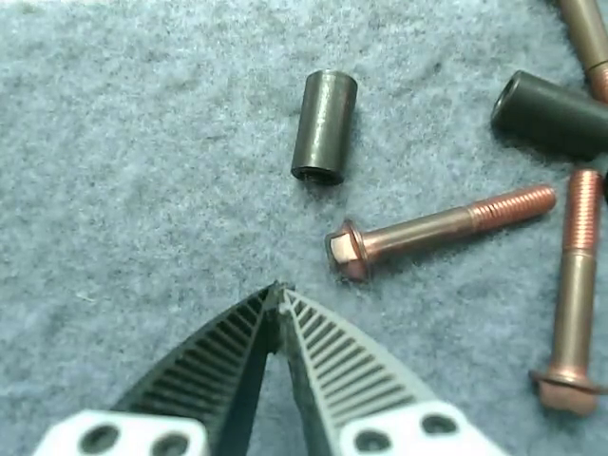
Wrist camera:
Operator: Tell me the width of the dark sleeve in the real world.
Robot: 0.7 inches.
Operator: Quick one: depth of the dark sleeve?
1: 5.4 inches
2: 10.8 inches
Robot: 1
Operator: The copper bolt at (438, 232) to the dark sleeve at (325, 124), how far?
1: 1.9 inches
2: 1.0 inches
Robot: 1
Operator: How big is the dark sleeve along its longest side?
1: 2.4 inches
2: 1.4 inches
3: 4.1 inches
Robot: 2
